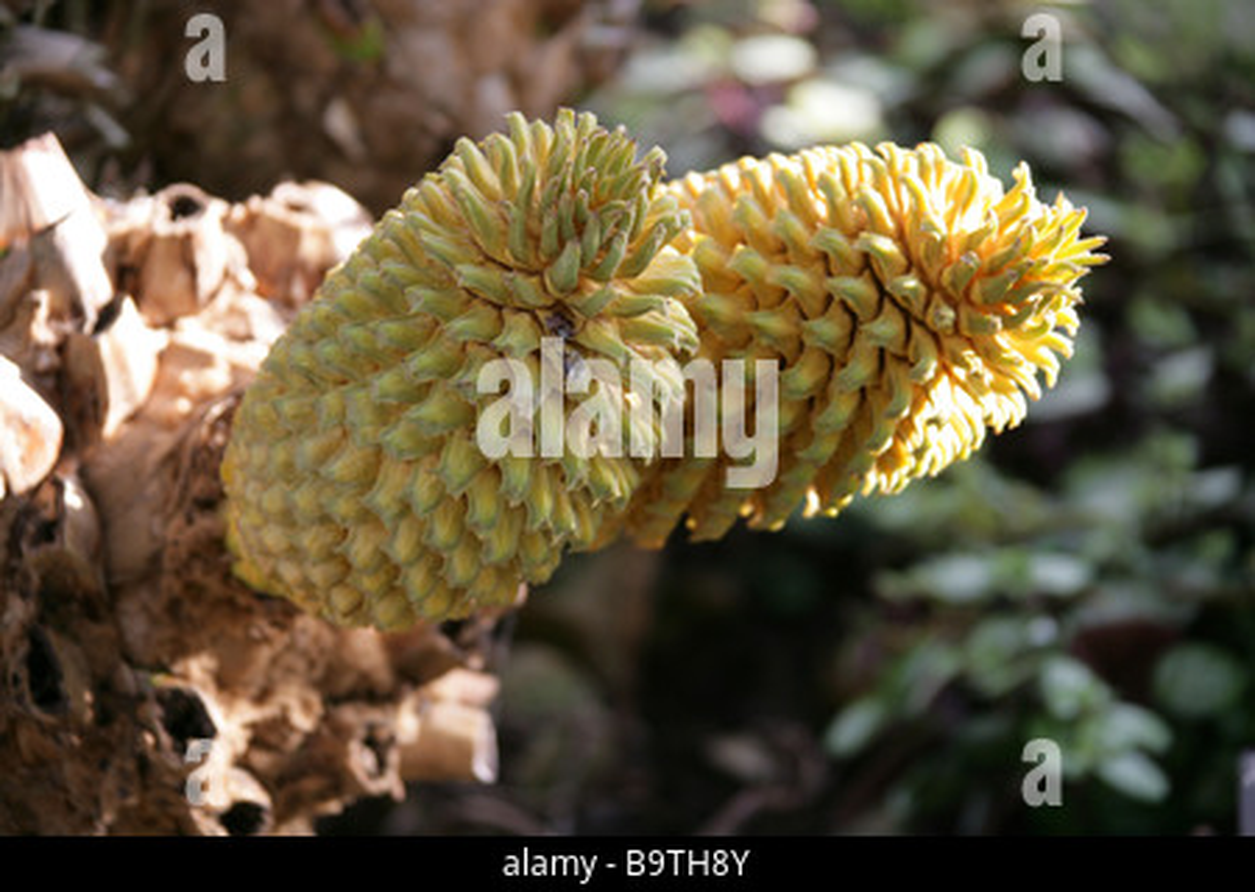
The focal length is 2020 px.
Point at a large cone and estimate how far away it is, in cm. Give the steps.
Position in the image: (871, 319)
Edge pixels: (631, 514), (1061, 196)
Apparent size = √((1061 − 631)² + (514 − 196)²) = 535 px
Actual size ≈ 23.0 cm
Distance from the camera = focal length × actual size ÷ apparent size = 2020 × 23.0 ÷ 535 = 86.8 cm
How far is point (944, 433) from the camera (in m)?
0.90
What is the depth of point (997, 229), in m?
0.85
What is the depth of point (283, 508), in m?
0.87
